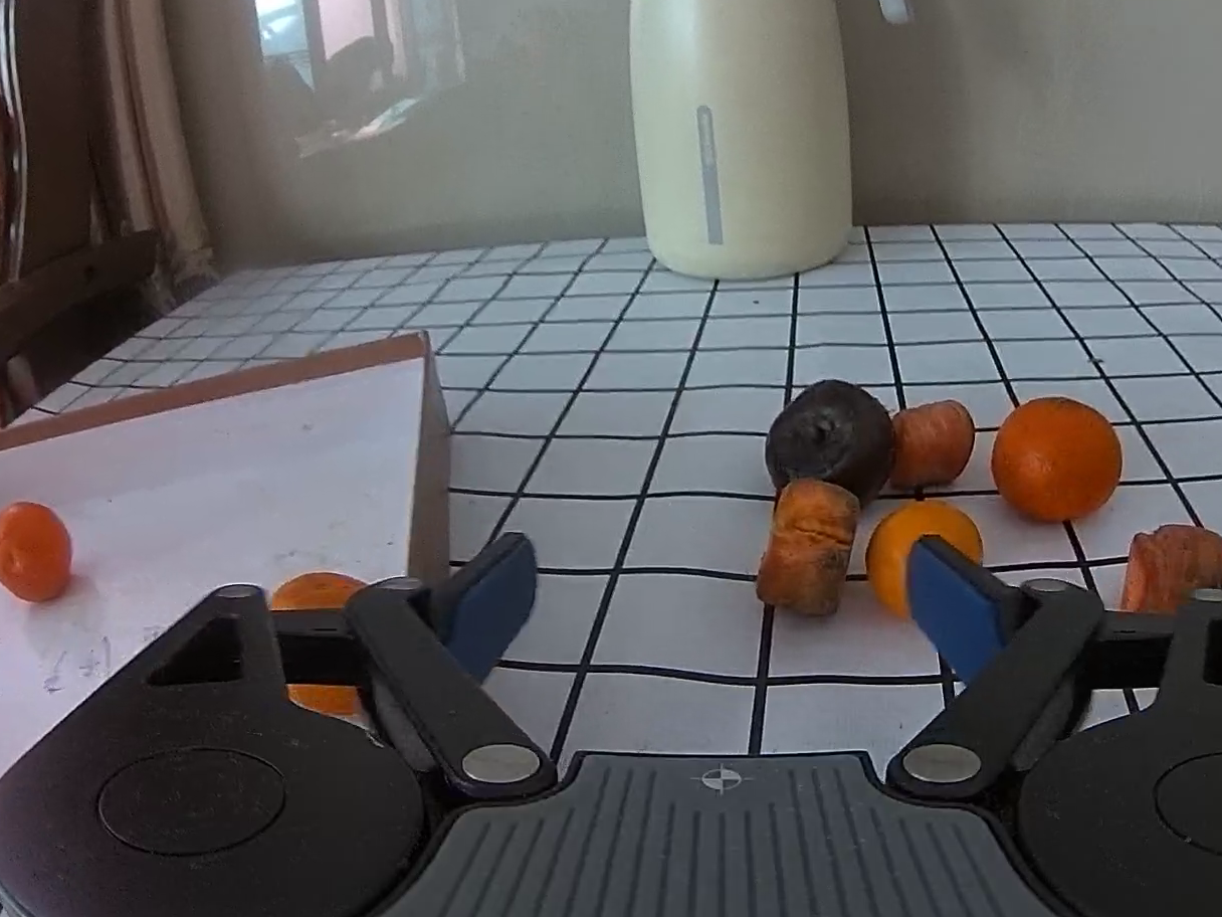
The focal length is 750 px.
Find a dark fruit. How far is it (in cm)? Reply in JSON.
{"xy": [831, 435], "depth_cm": 23.3}
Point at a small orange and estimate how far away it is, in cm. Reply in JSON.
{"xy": [1054, 453], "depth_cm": 21.1}
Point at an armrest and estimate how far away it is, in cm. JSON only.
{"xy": [117, 258], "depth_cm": 51.0}
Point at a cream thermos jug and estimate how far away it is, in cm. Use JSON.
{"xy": [742, 123], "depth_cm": 40.2}
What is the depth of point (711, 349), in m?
0.36
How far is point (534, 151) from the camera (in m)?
0.57
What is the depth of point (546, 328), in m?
0.41
